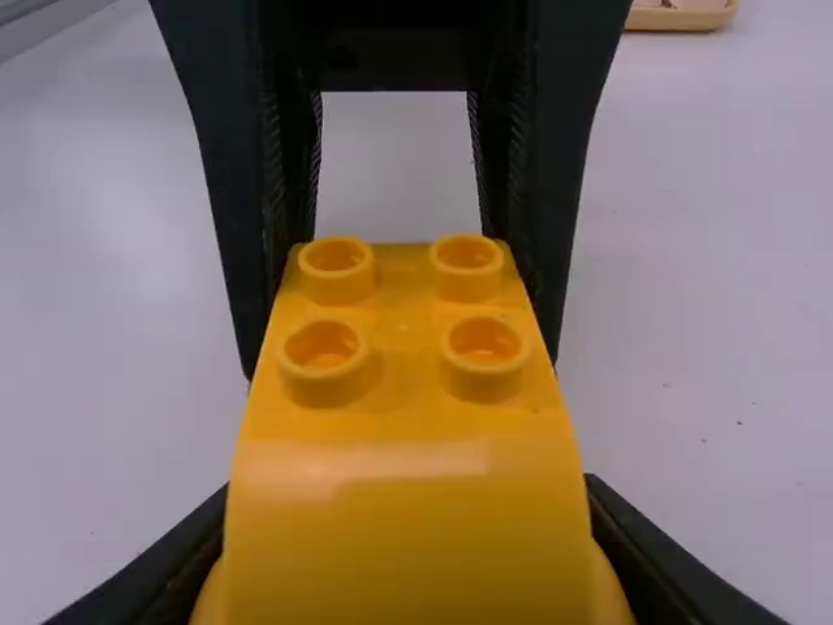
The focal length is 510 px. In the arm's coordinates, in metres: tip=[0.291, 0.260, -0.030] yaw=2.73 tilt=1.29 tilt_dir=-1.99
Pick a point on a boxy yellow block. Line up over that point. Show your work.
Boxy yellow block: at (406, 488)
Going straight down, the gripper lands at: (421, 505)
Offset right in the picture ≈ -0.002 m
Offset up in the picture ≈ -0.023 m (measured in the arm's xy plane; from this camera angle, the point appears above the landing spot)
Picture right, in the arm's axes = (cos(yaw), sin(yaw)) = (cos(2.73), sin(2.73)) = (-0.916, 0.400)
Picture up, in the arm's axes = (-sin(yaw), cos(yaw)) = (-0.400, -0.916)
Move = offset right × picture right + offset up × picture up = -0.002 × (-0.916, 0.400) + (-0.023) × (-0.400, -0.916) = (0.011, 0.020) m
Target = tip + move = (0.291, 0.260) + (0.011, 0.020) = (0.302, 0.280) m
Length of the move = √(0.011² + 0.020²) = 0.023 m
Lined up to begin with (within 0.02 m)? 0.023 ≥ 0.02, so no
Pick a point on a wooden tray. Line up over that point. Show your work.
Wooden tray: at (646, 18)
Going straight down, the gripper lands at: (421, 505)
Offset right in the picture ≈ 0.154 m
Offset up in the picture ≈ 0.342 m
Picture right, in the arm's axes = (cos(yaw), sin(yaw)) = (cos(2.73), sin(2.73)) = (-0.916, 0.400)
Picture up, in the arm's axes = (-sin(yaw), cos(yaw)) = (-0.400, -0.916)
Move = offset right × picture right + offset up × picture up = 0.154 × (-0.916, 0.400) + 0.342 × (-0.400, -0.916) = (-0.278, -0.252) m
Target = tip + move = (0.291, 0.260) + (-0.278, -0.252) = (0.013, 0.008) m
Length of the move = √((-0.278)² + (-0.252)²) = 0.375 m
Lined up to begin with (within 0.02 m)? 0.375 ≥ 0.02, so no
